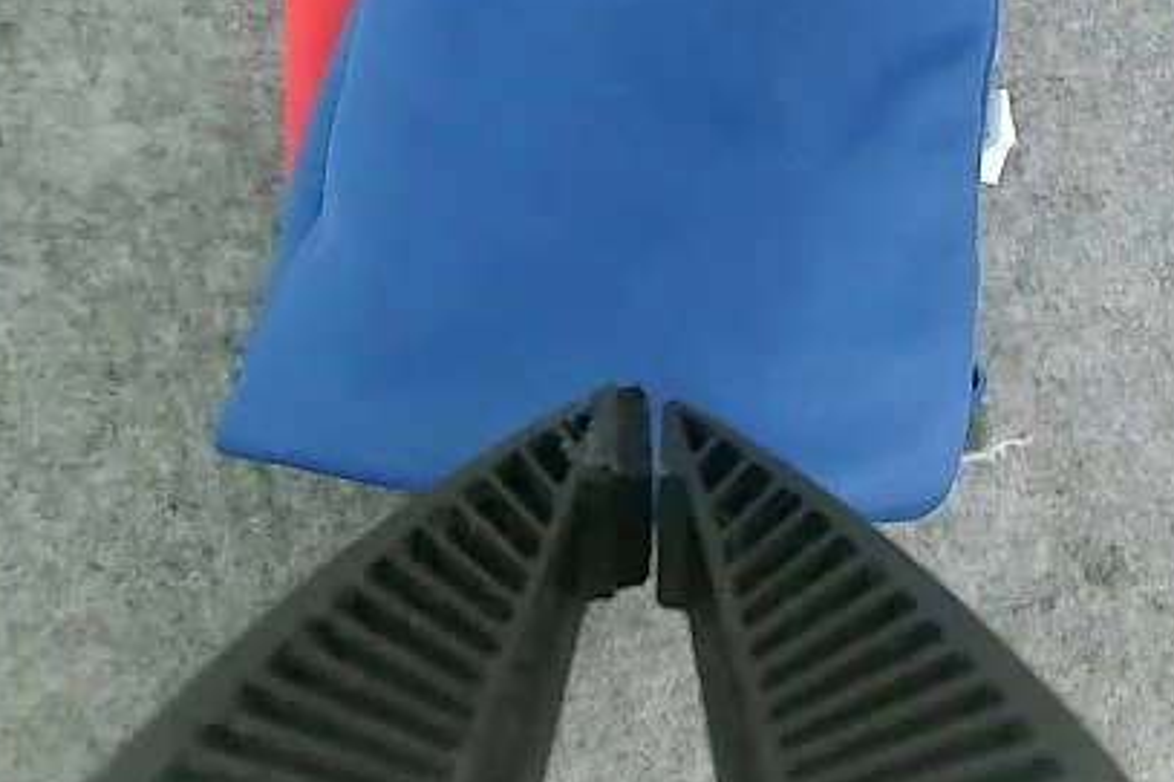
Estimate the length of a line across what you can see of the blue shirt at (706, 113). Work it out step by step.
Physical span ≈ 17.9 cm
Edge pixels: (292, 70), (1012, 145)
Span in the image = √((1012 - 292)² + (145 - 70)²) = 724 px
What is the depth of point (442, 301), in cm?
26.0
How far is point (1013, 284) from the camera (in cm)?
36.3
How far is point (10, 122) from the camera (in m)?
0.295
